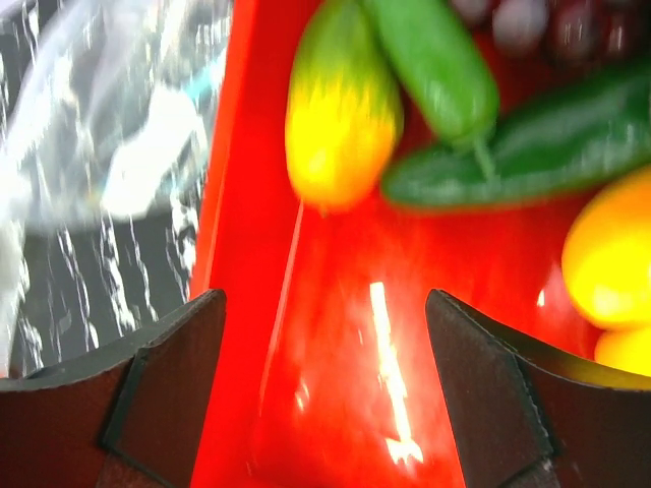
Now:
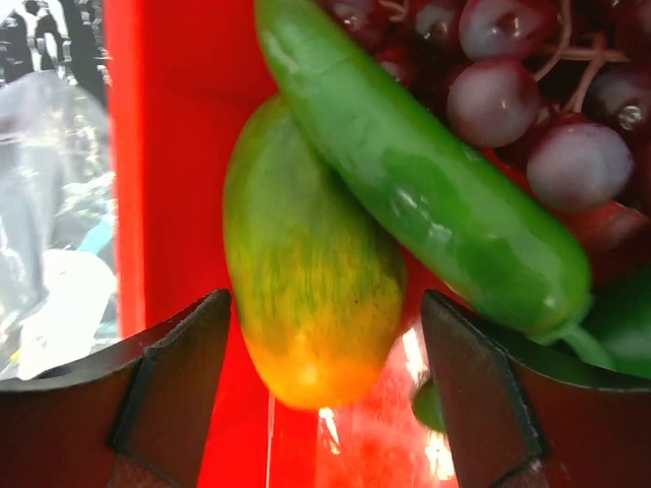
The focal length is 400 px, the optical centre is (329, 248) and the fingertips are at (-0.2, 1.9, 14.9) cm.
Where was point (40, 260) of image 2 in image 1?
[152, 93]
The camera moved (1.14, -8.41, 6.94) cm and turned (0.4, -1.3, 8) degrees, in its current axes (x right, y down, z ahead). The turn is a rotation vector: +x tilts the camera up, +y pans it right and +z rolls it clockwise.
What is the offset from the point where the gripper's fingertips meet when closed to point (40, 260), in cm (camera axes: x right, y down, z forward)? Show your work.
Same point in image 1: (152, 93)
Lens distortion: small
Corrected for the turn = (152, 93) rotated by (-0.4, 1.3, -8) degrees = (144, 123)
Disparity in y = 123 − 260 = -137 px
Pixels from centre = 123 − 248 = -125 px
Depth = (focal length × move down − pixels from centre × move ahead) / disparity = (400 × (-8.41) − (-125) × 6.94) / (-137) = (-3364 − (-867.5)) / (-137) = -2496.5 / (-137) = 18.2 cm
Right of the camera ≈ -13.4 cm
Down from the camera ≈ 0.6 cm
Offset = (right, down, depth) − fingertips = (-13.4, 0.6, 18.2) − (-0.2, 1.9, 14.9) = (-13.2, -1.3, 3.3) cm
Between the fingers? no
